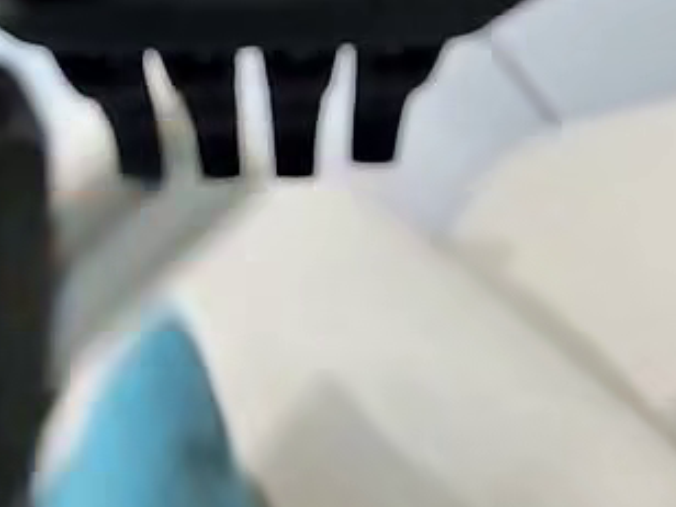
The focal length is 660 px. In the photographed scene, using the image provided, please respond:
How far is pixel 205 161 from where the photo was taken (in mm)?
129

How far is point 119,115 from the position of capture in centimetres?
10.7

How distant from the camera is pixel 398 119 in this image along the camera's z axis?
140 mm

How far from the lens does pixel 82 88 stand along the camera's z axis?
0.099 metres

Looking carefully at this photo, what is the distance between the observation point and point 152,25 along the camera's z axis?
0.073 m

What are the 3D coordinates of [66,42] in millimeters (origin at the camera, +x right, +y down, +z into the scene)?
(-33, -25, 74)

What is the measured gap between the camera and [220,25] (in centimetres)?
7.4

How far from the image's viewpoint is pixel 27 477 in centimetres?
11.2

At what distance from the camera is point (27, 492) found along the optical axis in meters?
0.114

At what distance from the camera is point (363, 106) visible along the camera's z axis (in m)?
0.132
